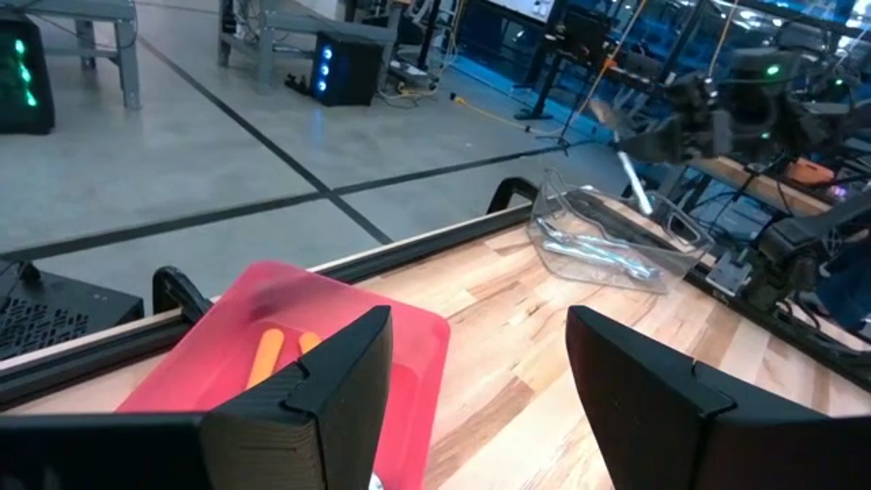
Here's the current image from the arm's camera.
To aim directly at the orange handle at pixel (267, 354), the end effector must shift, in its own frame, down.
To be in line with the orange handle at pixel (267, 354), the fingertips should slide 16.1 cm left.
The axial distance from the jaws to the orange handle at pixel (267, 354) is 23.2 cm.
